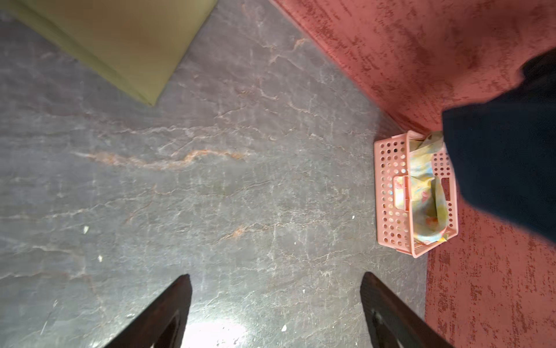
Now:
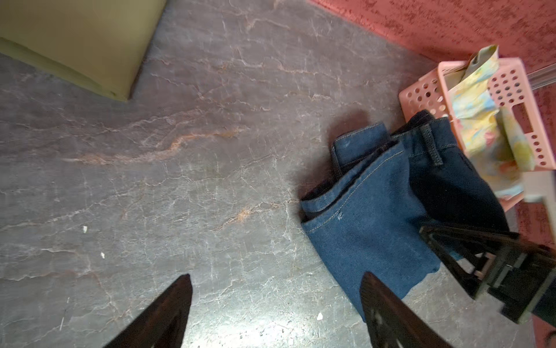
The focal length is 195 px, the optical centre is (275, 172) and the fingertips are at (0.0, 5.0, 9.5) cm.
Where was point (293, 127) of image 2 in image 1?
[291, 159]
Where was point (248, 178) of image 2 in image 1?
[248, 199]
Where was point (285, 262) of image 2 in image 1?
[265, 279]
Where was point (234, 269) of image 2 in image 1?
[222, 282]
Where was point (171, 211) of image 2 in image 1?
[175, 221]
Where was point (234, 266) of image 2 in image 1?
[223, 280]
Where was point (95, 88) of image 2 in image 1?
[121, 84]
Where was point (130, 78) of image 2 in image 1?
[162, 86]
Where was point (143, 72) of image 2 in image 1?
[172, 80]
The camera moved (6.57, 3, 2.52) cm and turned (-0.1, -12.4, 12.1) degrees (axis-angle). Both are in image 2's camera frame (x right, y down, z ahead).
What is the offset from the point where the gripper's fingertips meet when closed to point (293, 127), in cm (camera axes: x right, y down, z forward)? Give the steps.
Match in image 1: (291, 159)
Lens distortion: small
Corrected for the turn = (291, 159) rotated by (0.1, 12.4, -12.1) degrees = (331, 150)
Disparity in x = 331 - 293 = 38 px
Pixels from centre = 331 - 275 = 56 px
Depth = (focal length * move right - pixels from centre * move ahead) / disparity = (195 * 6.57 - 56 * 2.52) / 38 = (1281.15 - 141.12) / 38 = 1140.03 / 38 = 30.0 cm
Right of the camera ~ 2.7 cm
Down from the camera ~ -6.4 cm
Offset = (right, down, depth) - fingertips = (2.7, -6.4, 30.0) - (0.0, 5.0, 9.5) = (2.7, -11.4, 20.5) cm
Between the fingers? no
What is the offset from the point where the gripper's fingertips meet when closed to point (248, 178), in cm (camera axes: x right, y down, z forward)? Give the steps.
Match in image 1: (248, 199)
Lens distortion: small
Corrected for the turn = (248, 199) rotated by (0.1, 12.4, -12.1) degrees = (296, 199)
Disparity in x = 296 - 248 = 48 px
Pixels from centre = 296 - 275 = 21 px
Depth = (focal length * move right - pixels from centre * move ahead) / disparity = (195 * 6.57 - 21 * 2.52) / 48 = (1281.15 - 52.92) / 48 = 1228.23 / 48 = 25.6 cm
Right of the camera = (x - centre x) * depth / focal length = (248 - 275) * 25.6 / 195 = -3.5 cm
Down from the camera = (y - centre y) * depth / focal length = (178 - 172) * 25.6 / 195 = 0.8 cm
Offset = (right, down, depth) - fingertips = (-3.5, 0.8, 25.6) - (0.0, 5.0, 9.5) = (-3.5, -4.2, 16.1) cm
Between the fingers? no
